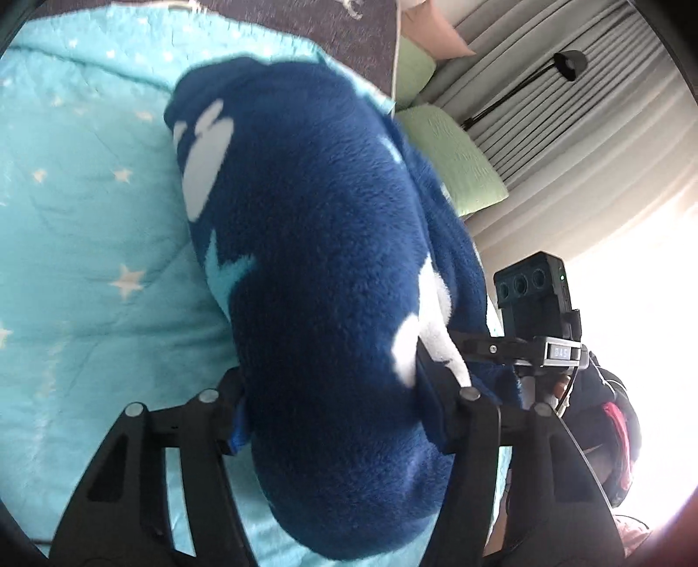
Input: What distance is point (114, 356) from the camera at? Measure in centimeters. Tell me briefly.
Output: About 12.7 cm from the camera.
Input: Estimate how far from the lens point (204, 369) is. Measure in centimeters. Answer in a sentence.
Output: The camera is 16.6 cm from point (204, 369).
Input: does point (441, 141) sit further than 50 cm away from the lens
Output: yes
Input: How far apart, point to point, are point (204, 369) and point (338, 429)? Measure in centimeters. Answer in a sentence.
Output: My estimate is 12.5 cm.
